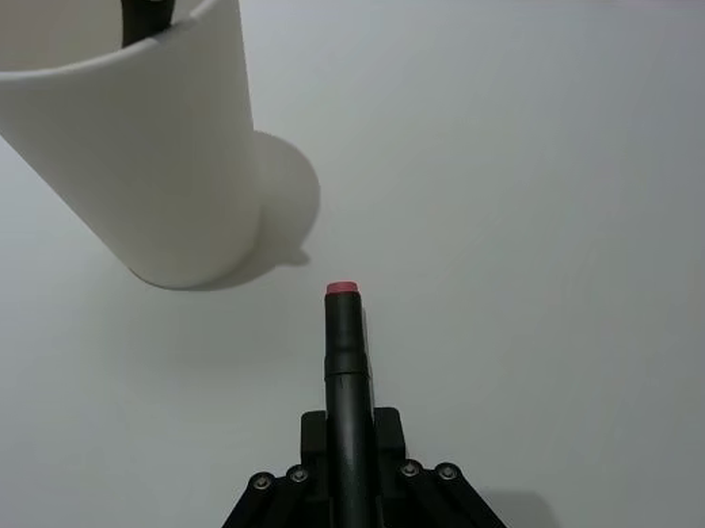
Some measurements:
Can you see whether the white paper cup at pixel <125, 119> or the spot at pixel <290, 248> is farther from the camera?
It's the spot at pixel <290, 248>.
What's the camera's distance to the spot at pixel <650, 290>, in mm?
223 millimeters, roughly.
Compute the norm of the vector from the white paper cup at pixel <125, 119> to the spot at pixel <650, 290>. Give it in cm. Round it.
Best guess: 21 centimeters.
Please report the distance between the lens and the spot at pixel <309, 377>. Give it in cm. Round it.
Estimated at 21 centimeters.
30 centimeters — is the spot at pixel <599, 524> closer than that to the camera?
yes
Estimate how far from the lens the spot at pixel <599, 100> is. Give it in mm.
276 millimeters.
